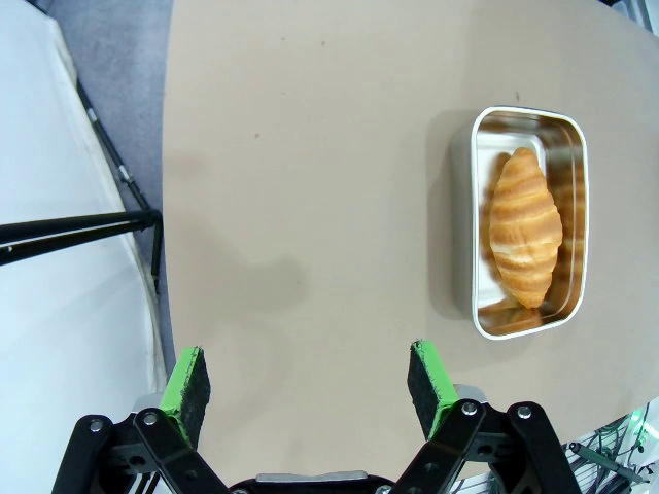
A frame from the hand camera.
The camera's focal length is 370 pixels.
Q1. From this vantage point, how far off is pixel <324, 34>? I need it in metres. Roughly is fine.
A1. 0.28 m

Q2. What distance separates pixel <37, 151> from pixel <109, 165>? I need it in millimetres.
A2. 300 mm

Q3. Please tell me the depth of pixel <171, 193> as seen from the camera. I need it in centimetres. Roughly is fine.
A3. 28 cm

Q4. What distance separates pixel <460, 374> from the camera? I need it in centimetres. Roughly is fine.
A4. 34 cm

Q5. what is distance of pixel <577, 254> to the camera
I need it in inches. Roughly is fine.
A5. 12 in

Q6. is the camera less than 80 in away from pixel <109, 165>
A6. yep

